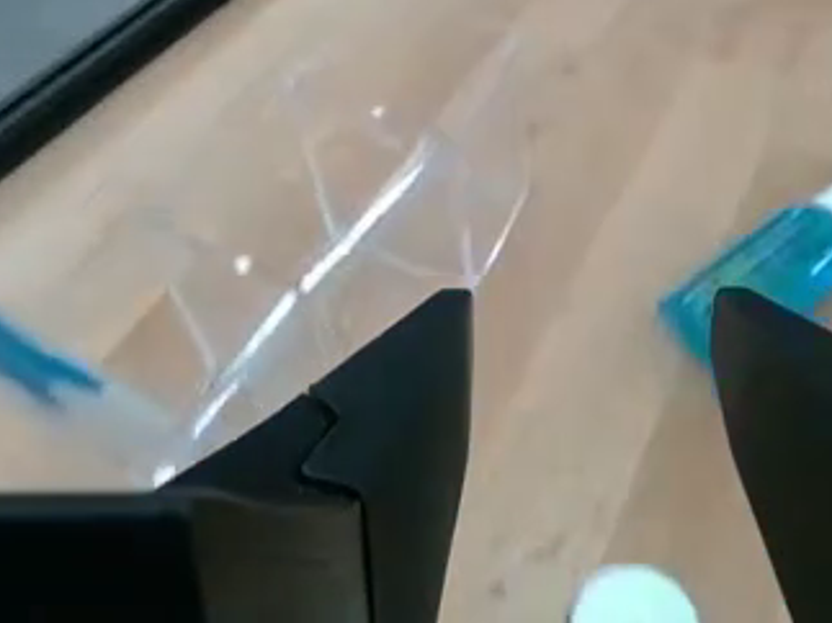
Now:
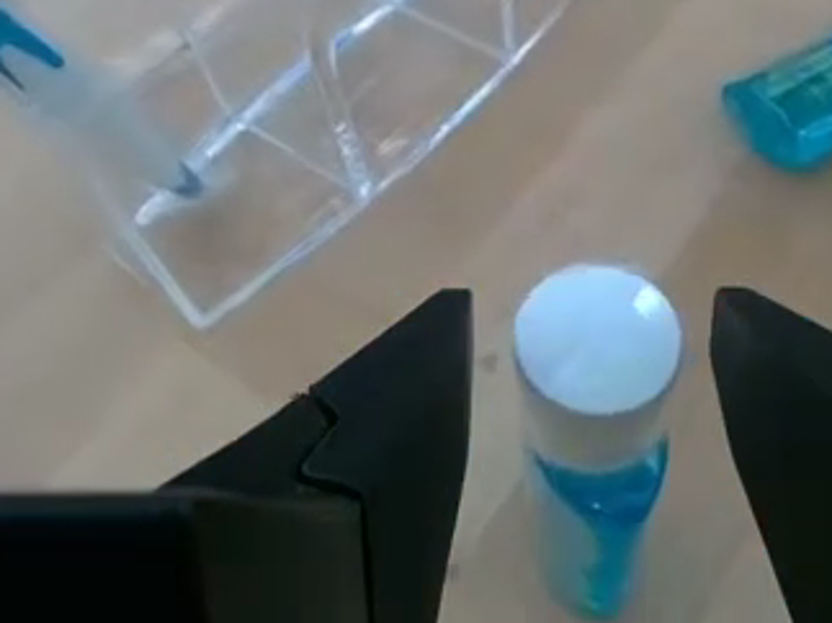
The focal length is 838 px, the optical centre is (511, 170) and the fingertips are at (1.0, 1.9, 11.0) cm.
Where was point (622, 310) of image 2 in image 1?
[658, 610]
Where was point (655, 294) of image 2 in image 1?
[670, 585]
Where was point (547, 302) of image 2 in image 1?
[599, 607]
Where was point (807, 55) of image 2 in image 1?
[723, 263]
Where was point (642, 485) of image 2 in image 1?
out of view
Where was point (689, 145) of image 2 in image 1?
[634, 355]
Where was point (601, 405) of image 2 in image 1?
out of view
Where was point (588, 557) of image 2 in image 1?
out of view
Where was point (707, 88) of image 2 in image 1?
[640, 299]
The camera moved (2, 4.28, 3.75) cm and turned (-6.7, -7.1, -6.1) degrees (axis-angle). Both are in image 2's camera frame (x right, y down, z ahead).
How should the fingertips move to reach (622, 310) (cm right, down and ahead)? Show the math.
Same point in image 1: (658, 610)
Lens distortion: small
Corrected for the turn = (658, 610) rotated by (6.7, 7.1, 6.1) degrees = (715, 519)
Shift in y = 519 - 310 = 209 px
Pixels from centre = 519 - 170 = 349 px
Depth = (focal length * move down - pixels from centre * move ahead) / shift = (838 * 4.28 - 349 * 3.75) / 209 = (3586.64 - 1308.75) / 209 = 2277.89 / 209 = 10.9 cm
Right of the camera = (x - centre x) * depth / focal length = (622 - 511) * 10.9 / 838 = 1.4 cm
Down from the camera = (y - centre y) * depth / focal length = (310 - 170) * 10.9 / 838 = 1.8 cm
Offset = (right, down, depth) - fingertips = (1.4, 1.8, 10.9) - (1.0, 1.9, 11.0) = (0.4, -0.1, -0.1) cm
Between the fingers? yes
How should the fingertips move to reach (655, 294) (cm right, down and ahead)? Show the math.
Same point in image 1: (670, 585)
Lens distortion: small
Corrected for the turn = (670, 585) rotated by (6.7, 7.1, 6.1) degrees = (730, 498)
Shift in y = 498 - 294 = 204 px
Pixels from centre = 498 - 170 = 328 px
Depth = (focal length * move down - pixels from centre * move ahead) / shift = (838 * 4.28 - 328 * 3.75) / 204 = (3586.64 - 1230) / 204 = 2356.64 / 204 = 11.6 cm
Right of the camera = (x - centre x) * depth / focal length = (655 - 511) * 11.6 / 838 = 2.0 cm
Down from the camera = (y - centre y) * depth / focal length = (294 - 170) * 11.6 / 838 = 1.7 cm
Offset = (right, down, depth) - fingertips = (2.0, 1.7, 11.6) - (1.0, 1.9, 11.0) = (1.0, -0.2, 0.6) cm
Between the fingers? maybe
